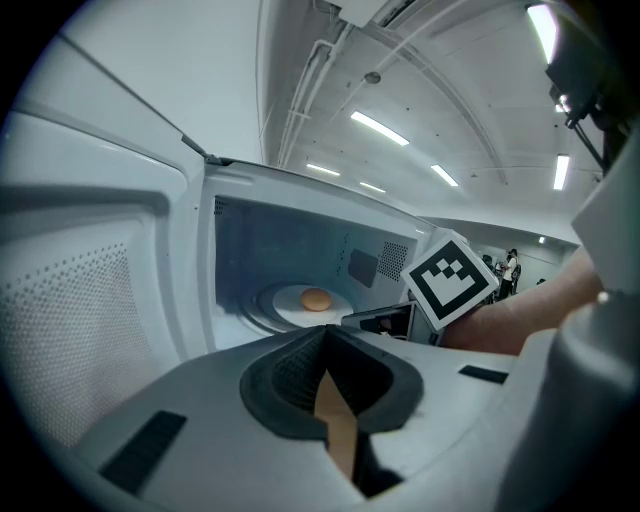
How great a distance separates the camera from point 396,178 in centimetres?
491.2

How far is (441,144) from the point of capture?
258.6cm

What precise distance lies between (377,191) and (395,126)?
321.7cm

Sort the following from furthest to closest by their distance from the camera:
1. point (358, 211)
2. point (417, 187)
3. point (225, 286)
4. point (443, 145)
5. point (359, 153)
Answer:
point (417, 187) > point (359, 153) > point (443, 145) > point (225, 286) > point (358, 211)

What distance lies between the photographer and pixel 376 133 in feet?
9.947

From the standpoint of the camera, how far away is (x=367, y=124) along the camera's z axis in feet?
6.645

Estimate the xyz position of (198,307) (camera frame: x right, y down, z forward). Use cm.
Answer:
(-12.3, 5.5, 11.9)

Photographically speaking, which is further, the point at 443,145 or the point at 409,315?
the point at 443,145

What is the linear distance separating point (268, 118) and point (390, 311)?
3.001 m

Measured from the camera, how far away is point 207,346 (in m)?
0.136

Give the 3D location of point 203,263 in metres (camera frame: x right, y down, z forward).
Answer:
(-0.112, 0.011, 0.120)

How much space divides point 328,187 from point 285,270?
1.005 ft

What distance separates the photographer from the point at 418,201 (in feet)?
17.981

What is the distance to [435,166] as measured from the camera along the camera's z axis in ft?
8.877

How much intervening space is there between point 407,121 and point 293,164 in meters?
4.438

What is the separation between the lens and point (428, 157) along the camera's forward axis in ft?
10.671

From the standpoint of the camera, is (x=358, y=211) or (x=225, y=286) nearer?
(x=358, y=211)
